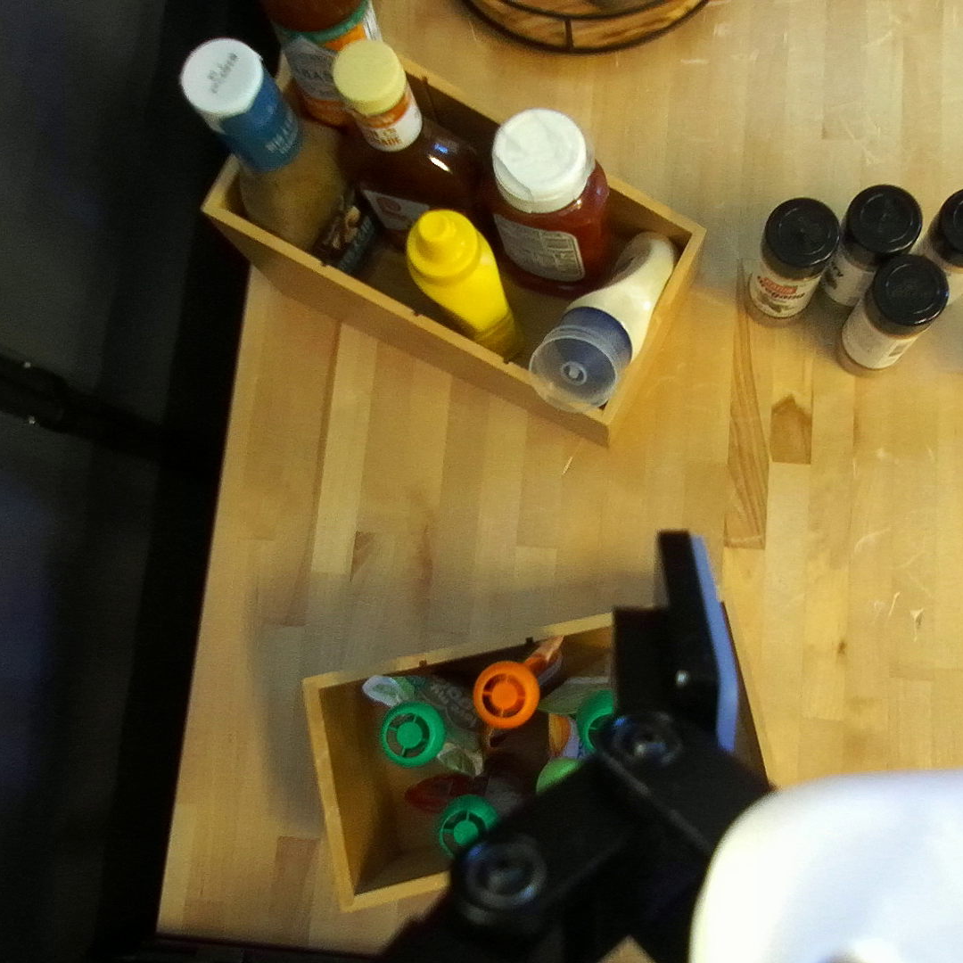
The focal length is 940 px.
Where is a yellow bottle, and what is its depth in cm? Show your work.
Pixel: (448, 252)
Endpoints: (442, 307), (495, 261)
Span in the image = √((495 - 442)² + (307 - 261)²) = 70 px
Real span ≈ 4.0 cm
Depth = focal length · real span / span in the image = 940 · 4.0 / 70 = 53.7 cm
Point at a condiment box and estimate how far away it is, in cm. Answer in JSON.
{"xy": [377, 302], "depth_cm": 57.2}
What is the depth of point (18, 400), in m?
0.68
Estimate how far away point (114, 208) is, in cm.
78.6
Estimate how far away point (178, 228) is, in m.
0.88
